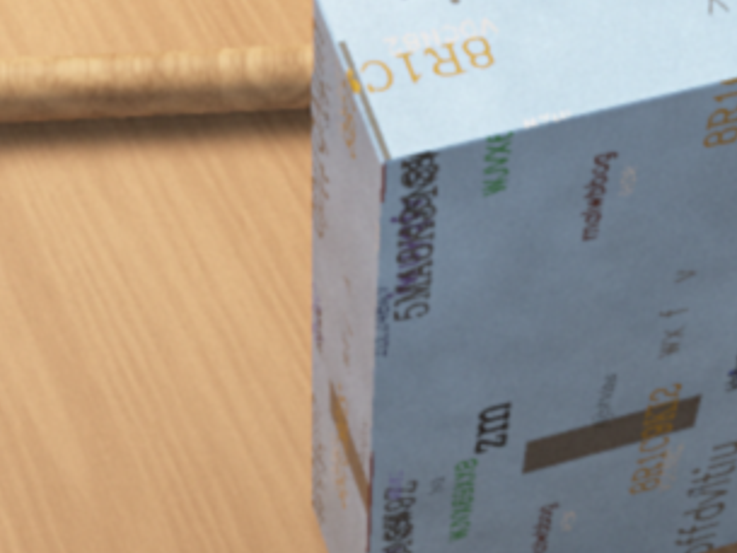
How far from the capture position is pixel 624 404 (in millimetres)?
801

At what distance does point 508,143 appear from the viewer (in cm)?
66.3

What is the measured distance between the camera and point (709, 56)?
67.5 cm

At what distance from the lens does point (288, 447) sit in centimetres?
93.3

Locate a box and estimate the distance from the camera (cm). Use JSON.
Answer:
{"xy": [656, 225], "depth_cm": 71.9}

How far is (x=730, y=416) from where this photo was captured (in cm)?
83.1
